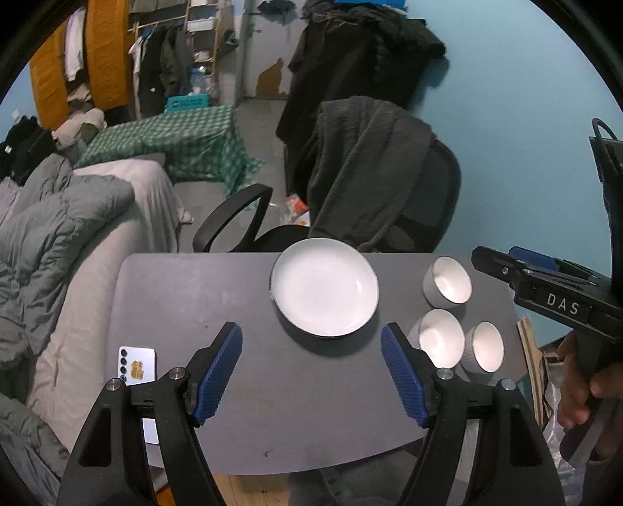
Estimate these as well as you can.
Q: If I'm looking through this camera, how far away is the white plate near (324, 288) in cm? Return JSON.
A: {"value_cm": 39.7}
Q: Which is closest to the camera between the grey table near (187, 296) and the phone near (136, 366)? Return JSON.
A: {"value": "phone"}
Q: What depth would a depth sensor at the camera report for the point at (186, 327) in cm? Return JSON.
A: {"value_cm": 32.2}
